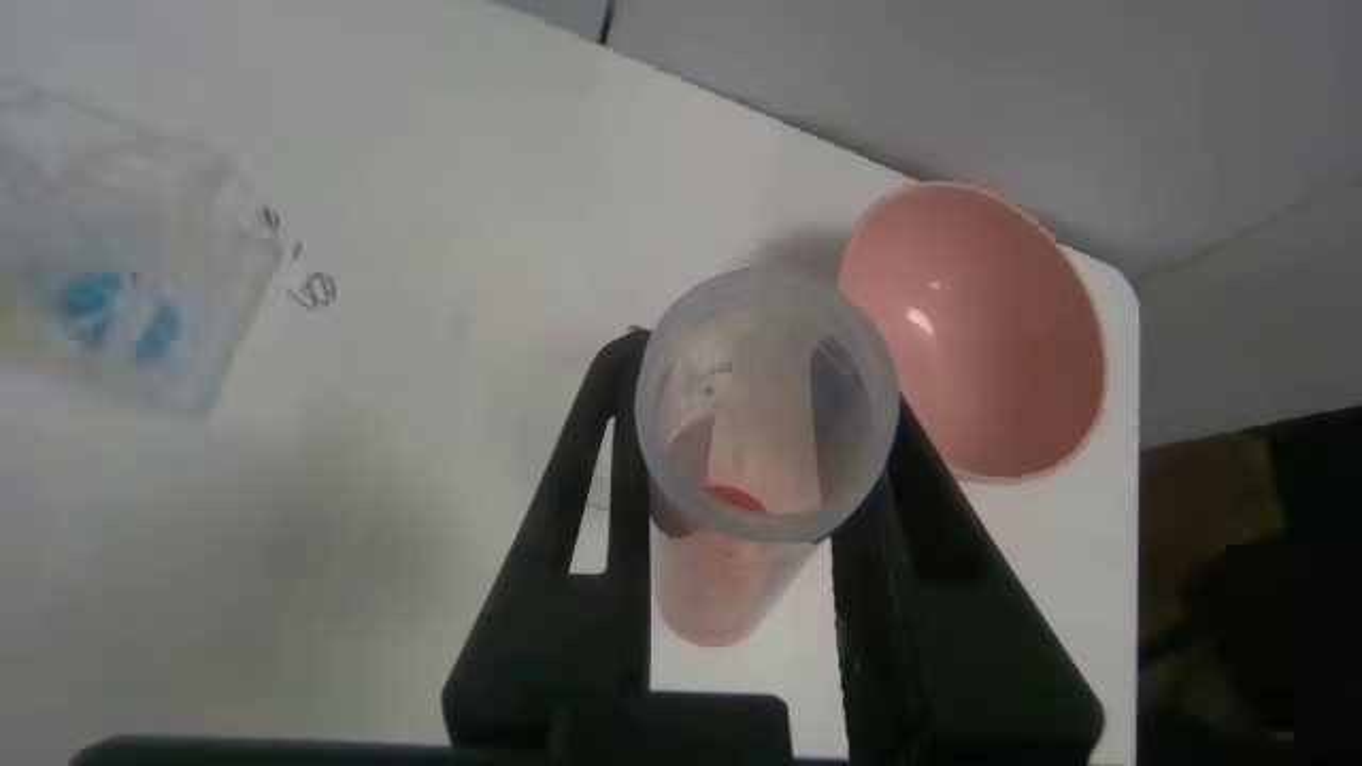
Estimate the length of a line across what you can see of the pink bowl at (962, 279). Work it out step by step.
Real size ≈ 14.8 cm
Edges: (905, 188), (1064, 460)
Size in the image = √((1064 - 905)² + (460 - 188)²) = 315 px
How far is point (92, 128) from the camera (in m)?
0.30
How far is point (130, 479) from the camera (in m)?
0.27
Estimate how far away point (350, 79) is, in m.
0.34
